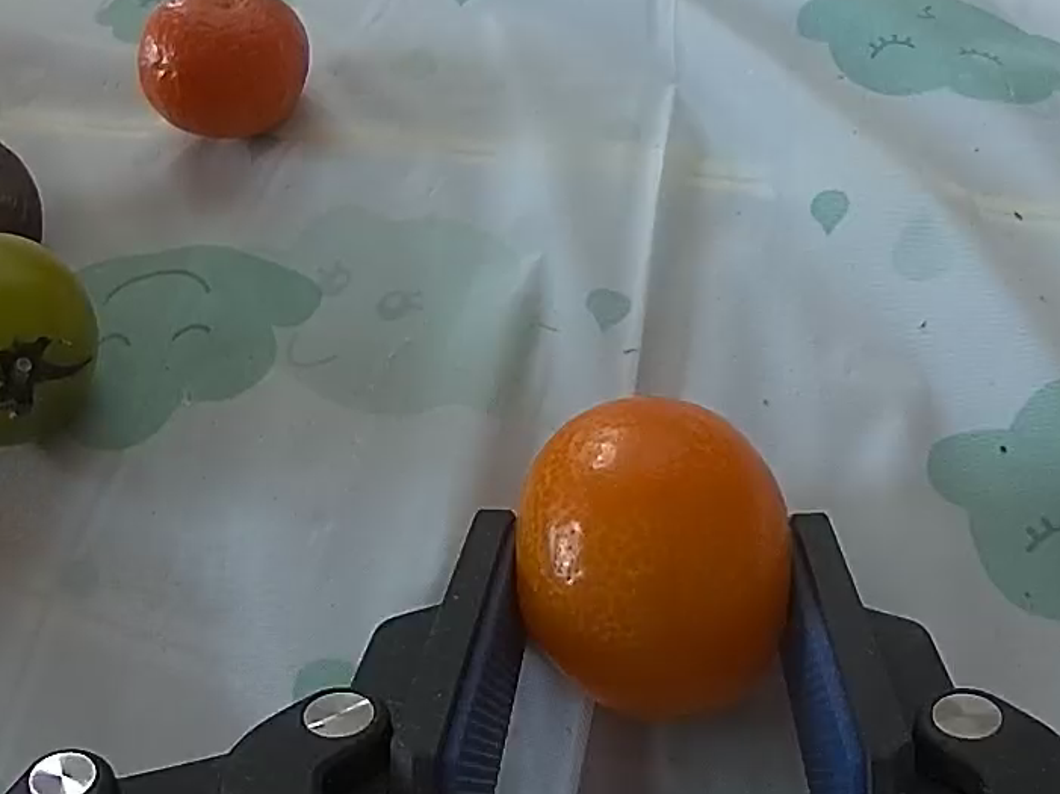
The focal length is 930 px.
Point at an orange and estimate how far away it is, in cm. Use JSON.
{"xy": [653, 539], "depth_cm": 10.0}
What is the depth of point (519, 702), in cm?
11.5
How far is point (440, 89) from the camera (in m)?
0.198
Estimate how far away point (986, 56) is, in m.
0.207
